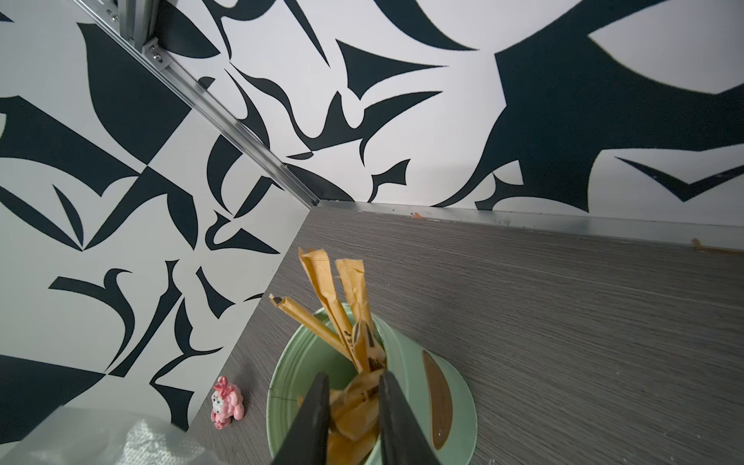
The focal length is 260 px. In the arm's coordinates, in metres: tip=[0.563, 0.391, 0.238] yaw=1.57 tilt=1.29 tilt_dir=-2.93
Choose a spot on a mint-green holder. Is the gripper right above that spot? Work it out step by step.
Mint-green holder: pixel (293, 362)
Where the gripper would land: (507, 450)
Offset right in the picture ≈ -0.114 m
Offset up in the picture ≈ 0.047 m
Picture right, in the arm's axes = (cos(yaw), sin(yaw)) = (cos(1.57), sin(1.57)) = (0.001, 1.000)
Picture up, in the arm's axes = (-sin(yaw), cos(yaw)) = (-1.000, 0.001)
Move = offset right × picture right + offset up × picture up = -0.114 × (0.001, 1.000) + 0.047 × (-1.000, 0.001) = (-0.047, -0.114) m
Goal = tip + move = (0.563, 0.391) + (-0.047, -0.114) = (0.516, 0.277) m
Length of the move = √((-0.047)² + (-0.114)²) = 0.123 m
Lined up (within 0.02 m)? 0.123 ≥ 0.02, so no
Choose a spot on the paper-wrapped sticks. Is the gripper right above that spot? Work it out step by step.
Paper-wrapped sticks: pixel (319, 274)
Where the gripper would land: (507, 450)
Offset right in the picture ≈ -0.030 m
Offset up in the picture ≈ 0.059 m
Picture right, in the arm's axes = (cos(yaw), sin(yaw)) = (cos(1.57), sin(1.57)) = (0.001, 1.000)
Picture up, in the arm's axes = (-sin(yaw), cos(yaw)) = (-1.000, 0.001)
Move = offset right × picture right + offset up × picture up = -0.030 × (0.001, 1.000) + 0.059 × (-1.000, 0.001) = (-0.059, -0.030) m
Goal = tip + move = (0.563, 0.391) + (-0.059, -0.030) = (0.504, 0.361) m
Length of the move = √((-0.059)² + (-0.030)²) = 0.066 m
Lined up (within 0.02 m)? 0.066 ≥ 0.02, so no
